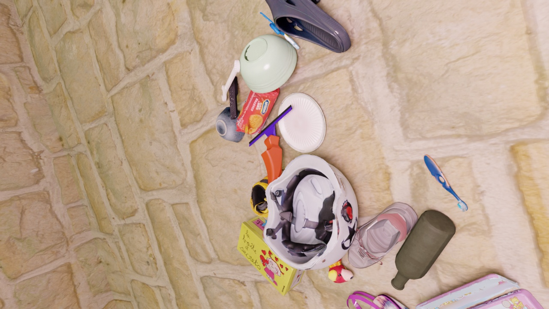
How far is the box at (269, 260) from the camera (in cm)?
118.8
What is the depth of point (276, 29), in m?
0.928
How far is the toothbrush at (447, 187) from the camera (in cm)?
79.0
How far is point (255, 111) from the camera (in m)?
1.026
